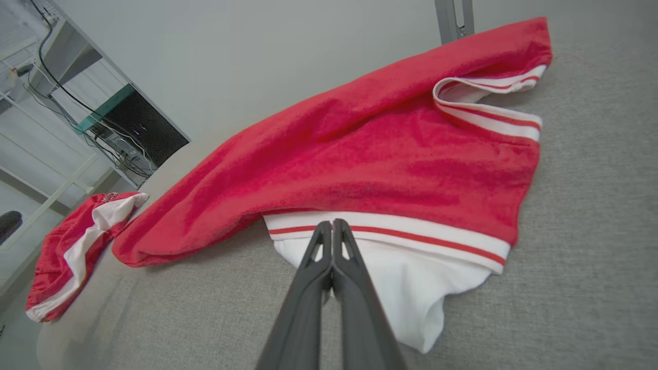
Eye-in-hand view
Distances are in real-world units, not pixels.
the spot at (530, 237) distance from the spot at (456, 80) ... 120 millimetres
measured depth of the spot at (444, 247) ... 129 millimetres
the spot at (181, 201) vs the spot at (80, 27) closest ... The spot at (181, 201)
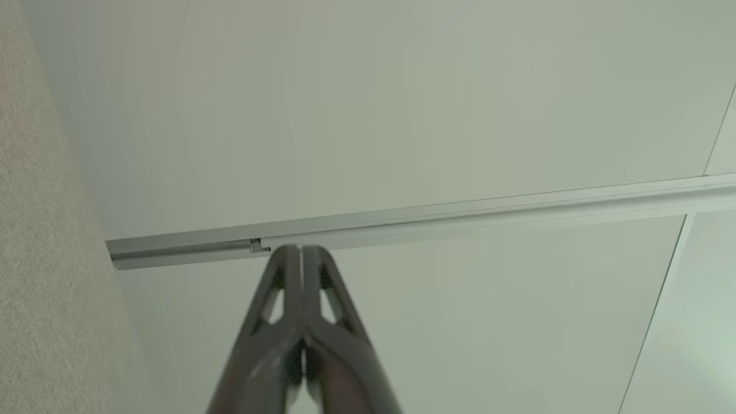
the spot at (163, 118) distance from the spot at (424, 15) ... 376 millimetres
measured depth of the spot at (82, 103) ... 607 millimetres
the spot at (132, 139) vs the spot at (681, 153) closest ... The spot at (132, 139)
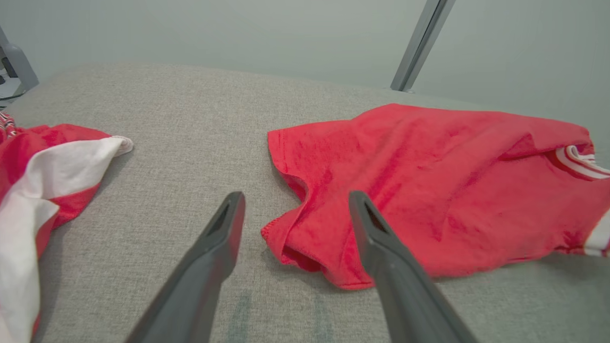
the spot at (548, 239) distance from the spot at (400, 75) ... 596 millimetres
measured depth of the spot at (400, 75) ... 698 millimetres
the spot at (21, 152) vs the spot at (343, 4) closest ... The spot at (21, 152)
